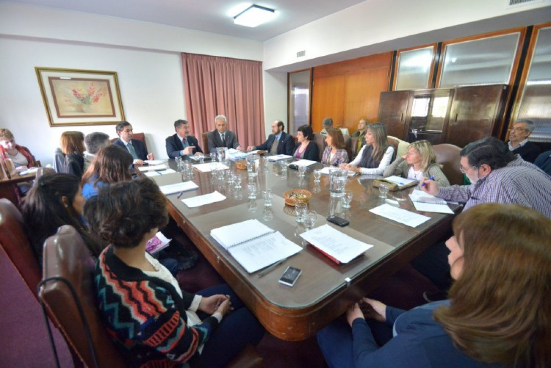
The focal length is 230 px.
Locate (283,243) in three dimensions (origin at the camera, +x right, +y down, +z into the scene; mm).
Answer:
(38, 268, 1060)

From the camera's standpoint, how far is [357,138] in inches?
161

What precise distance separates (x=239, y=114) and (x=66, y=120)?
3233 millimetres

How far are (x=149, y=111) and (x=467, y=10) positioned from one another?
5140 millimetres

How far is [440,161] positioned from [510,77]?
203cm

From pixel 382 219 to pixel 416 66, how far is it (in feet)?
12.4

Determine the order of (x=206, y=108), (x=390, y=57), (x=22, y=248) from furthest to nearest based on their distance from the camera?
(x=206, y=108) → (x=390, y=57) → (x=22, y=248)

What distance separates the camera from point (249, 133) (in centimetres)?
594

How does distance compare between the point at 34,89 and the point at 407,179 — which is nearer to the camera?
the point at 407,179

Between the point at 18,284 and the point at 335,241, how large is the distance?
268cm

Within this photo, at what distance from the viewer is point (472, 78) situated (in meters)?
3.38

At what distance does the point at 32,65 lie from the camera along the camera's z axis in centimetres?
359

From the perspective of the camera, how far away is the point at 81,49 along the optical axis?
3840mm

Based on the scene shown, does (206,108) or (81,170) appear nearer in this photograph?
(81,170)

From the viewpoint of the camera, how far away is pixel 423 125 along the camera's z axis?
12.0 feet

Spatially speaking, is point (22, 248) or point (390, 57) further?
point (390, 57)

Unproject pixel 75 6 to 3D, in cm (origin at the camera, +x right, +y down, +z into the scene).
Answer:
(-292, -260, 341)

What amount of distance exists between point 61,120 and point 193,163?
9.53 ft

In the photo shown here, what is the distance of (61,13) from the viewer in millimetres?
3482

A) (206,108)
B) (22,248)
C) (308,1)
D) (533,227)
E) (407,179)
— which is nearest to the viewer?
(533,227)

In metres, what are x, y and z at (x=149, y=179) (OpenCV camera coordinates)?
(-0.48, -0.02, 0.89)

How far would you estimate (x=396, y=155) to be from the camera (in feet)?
9.92

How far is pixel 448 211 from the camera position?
139cm
